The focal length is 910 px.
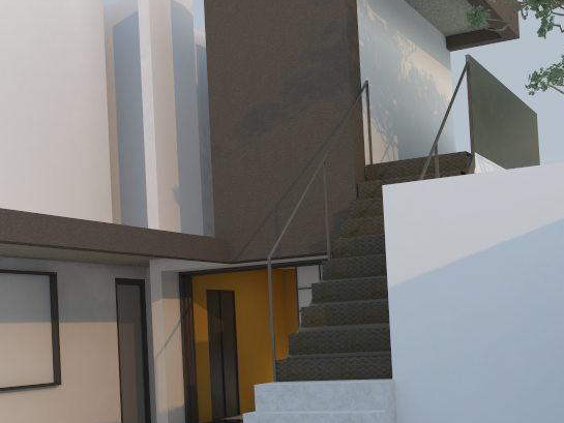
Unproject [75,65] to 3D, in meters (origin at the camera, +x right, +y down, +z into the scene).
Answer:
(-2.50, -1.75, 11.40)

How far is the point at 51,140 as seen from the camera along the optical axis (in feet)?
35.6

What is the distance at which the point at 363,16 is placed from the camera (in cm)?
1029

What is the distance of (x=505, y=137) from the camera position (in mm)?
10746

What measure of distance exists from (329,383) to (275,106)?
4015 millimetres

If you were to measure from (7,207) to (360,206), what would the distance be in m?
3.86

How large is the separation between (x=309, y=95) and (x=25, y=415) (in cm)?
464

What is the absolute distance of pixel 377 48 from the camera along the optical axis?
416 inches

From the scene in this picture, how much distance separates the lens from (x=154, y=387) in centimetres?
1191

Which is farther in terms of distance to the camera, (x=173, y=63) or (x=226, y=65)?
(x=173, y=63)

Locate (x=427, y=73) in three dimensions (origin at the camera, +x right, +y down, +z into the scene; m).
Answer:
(1.91, -1.79, 12.12)

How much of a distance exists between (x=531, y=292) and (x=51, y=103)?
6561 millimetres

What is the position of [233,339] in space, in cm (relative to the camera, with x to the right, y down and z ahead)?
(-66, 174, 1235)

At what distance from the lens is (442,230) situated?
687 cm

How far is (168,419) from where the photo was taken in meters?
10.8

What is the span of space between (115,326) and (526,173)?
21.0 ft

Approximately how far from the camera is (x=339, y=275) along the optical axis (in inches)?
336

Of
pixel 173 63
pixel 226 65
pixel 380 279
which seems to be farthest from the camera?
pixel 173 63

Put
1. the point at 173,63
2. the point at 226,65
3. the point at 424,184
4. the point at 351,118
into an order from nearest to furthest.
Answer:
the point at 424,184 < the point at 351,118 < the point at 226,65 < the point at 173,63

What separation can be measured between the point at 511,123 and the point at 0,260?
611 cm

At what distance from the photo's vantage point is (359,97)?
9.88 m

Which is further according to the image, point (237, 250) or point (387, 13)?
point (387, 13)

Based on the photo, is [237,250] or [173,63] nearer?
[237,250]
